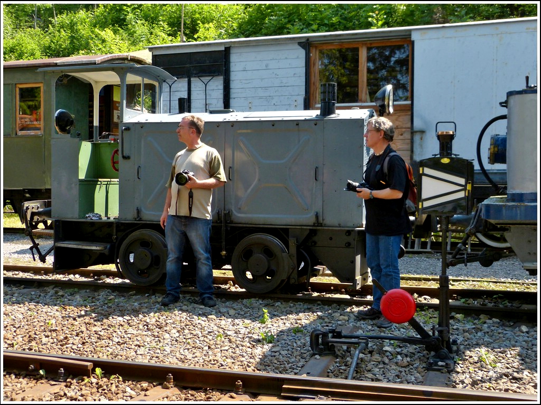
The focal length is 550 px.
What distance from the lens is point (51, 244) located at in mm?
10818

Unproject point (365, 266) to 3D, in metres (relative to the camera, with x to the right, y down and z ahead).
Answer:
(1.15, 0.78, 6.70)

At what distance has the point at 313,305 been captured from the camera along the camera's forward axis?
617cm

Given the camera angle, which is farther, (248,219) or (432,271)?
(432,271)

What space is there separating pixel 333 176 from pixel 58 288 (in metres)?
3.82

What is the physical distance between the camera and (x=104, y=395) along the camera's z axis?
370cm

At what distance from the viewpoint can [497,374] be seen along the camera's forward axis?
400 cm

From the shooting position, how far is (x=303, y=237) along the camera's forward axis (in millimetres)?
6551

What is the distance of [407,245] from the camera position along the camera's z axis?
10673mm

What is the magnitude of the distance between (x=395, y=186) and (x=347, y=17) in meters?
20.1

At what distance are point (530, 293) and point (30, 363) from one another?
5.13 m

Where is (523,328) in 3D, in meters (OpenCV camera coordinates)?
(2.39, 1.19, 5.21)

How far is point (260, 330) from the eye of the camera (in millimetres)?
5141

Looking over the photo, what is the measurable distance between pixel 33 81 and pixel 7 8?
34382 mm

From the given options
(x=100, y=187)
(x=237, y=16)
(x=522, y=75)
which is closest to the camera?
(x=100, y=187)

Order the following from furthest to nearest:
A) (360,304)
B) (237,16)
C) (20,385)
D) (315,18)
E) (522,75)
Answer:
1. (237,16)
2. (315,18)
3. (522,75)
4. (360,304)
5. (20,385)

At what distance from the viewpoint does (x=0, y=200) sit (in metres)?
5.66

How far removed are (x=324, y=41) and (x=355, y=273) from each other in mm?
6344

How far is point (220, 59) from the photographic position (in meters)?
11.8

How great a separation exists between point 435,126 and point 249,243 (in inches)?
198

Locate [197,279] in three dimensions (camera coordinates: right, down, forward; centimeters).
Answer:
(-82, 86, 621)

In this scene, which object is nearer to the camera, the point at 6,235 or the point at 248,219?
the point at 248,219

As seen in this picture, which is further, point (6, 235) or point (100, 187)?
point (6, 235)
